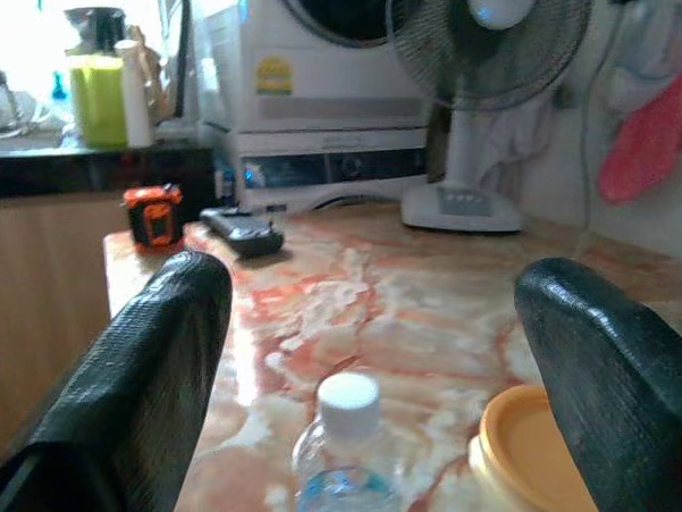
Depth estimate for point column 672, row 125, please.
=> 0.850 m.
what is distance of the orange bowl at column 524, row 462 to the camera
=> 0.285 m.
How far does point column 296, row 224 lie from the point of view of this shot?
=> 0.913 m.
